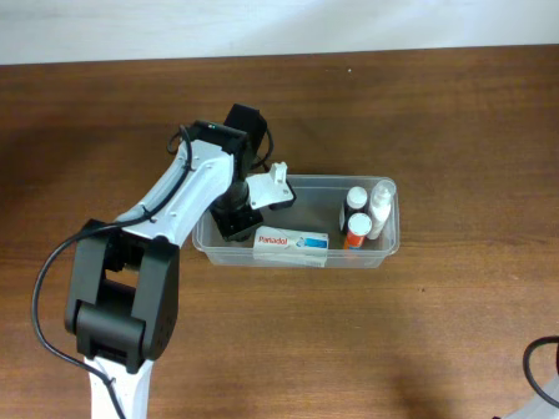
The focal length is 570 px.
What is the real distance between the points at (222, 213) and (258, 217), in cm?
5.5
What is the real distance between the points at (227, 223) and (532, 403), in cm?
46.1
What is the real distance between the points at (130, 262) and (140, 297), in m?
0.051
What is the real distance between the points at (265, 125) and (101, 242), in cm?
35.4
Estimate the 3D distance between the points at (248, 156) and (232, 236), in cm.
16.1
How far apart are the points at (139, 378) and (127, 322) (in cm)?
7.4
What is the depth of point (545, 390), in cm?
59.8
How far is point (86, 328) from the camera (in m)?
0.541
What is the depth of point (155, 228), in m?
0.544
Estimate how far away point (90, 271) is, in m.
0.527
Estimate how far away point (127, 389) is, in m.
0.580
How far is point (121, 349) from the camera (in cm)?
54.5
